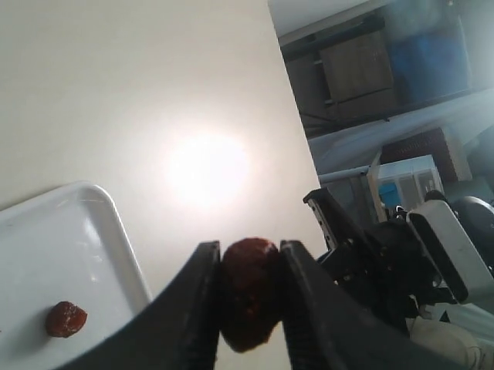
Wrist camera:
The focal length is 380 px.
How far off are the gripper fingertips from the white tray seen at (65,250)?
roughly 22.4 centimetres
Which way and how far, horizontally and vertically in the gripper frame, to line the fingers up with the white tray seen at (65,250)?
left: 13.9 centimetres and down: 9.0 centimetres
